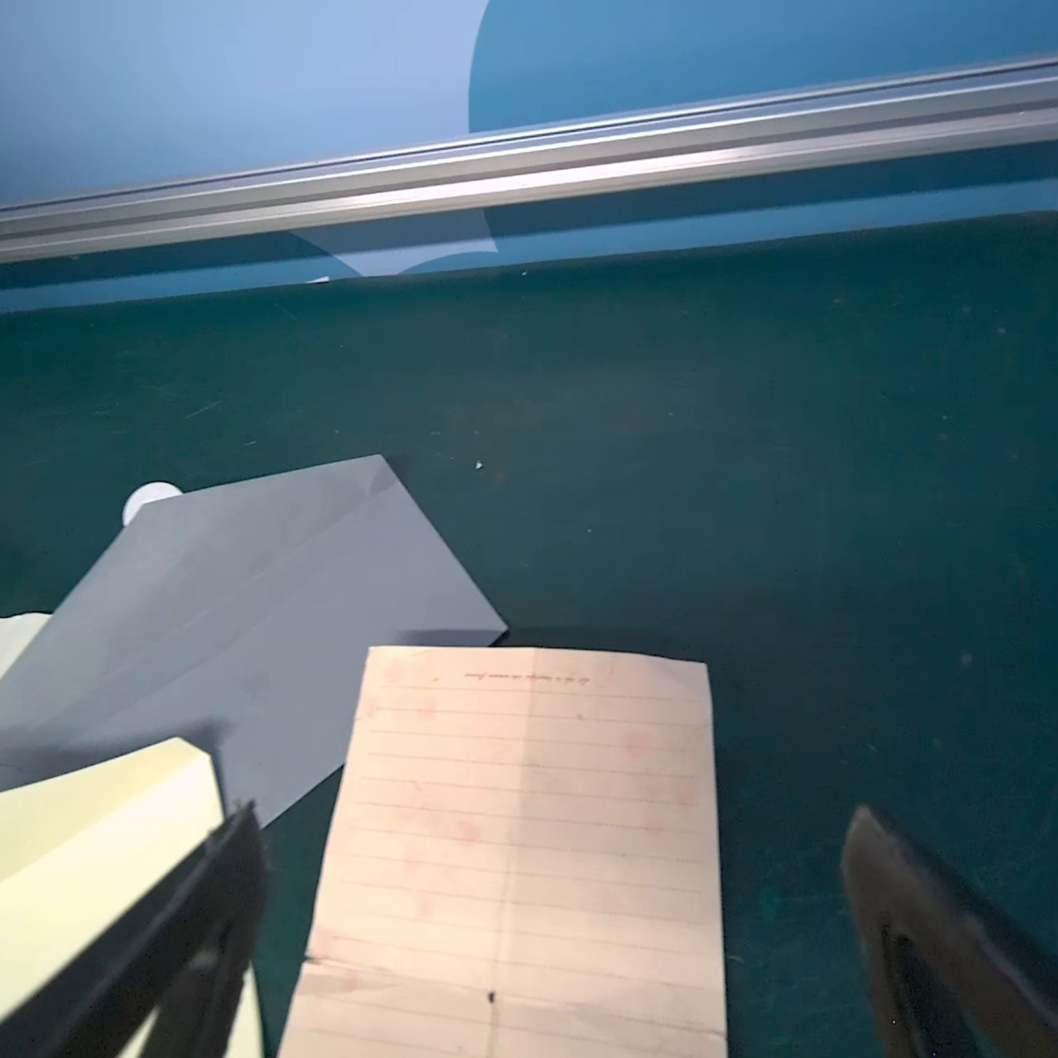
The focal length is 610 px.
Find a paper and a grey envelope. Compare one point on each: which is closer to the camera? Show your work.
Paper: pixel (515, 946), depth ≈ 20.8 cm
Grey envelope: pixel (226, 615), depth ≈ 30.9 cm
Depths: 20.8 < 30.9
Closer to the camera: paper
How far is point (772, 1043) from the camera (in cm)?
18.4
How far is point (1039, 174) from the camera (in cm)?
37.8
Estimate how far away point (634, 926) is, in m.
0.206
